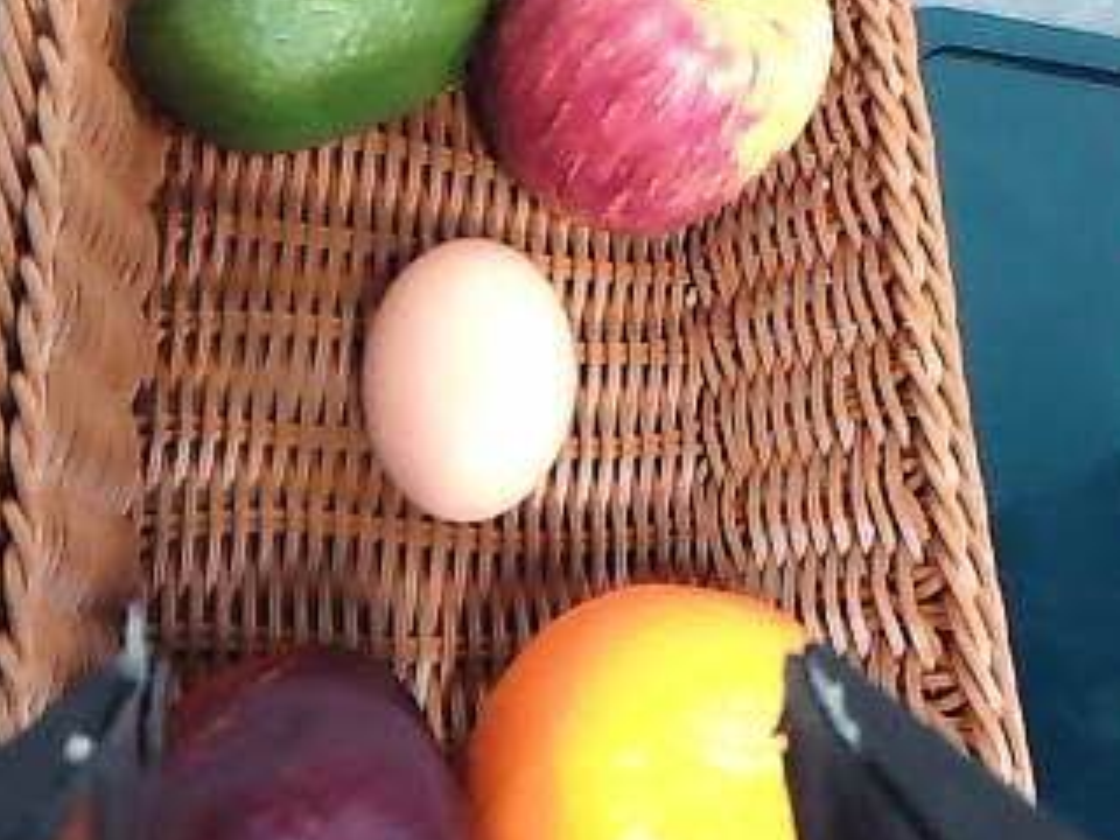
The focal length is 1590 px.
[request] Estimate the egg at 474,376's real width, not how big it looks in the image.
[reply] The egg at 474,376: about 4.2 centimeters.
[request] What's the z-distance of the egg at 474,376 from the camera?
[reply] Depth: 31.2 centimeters.
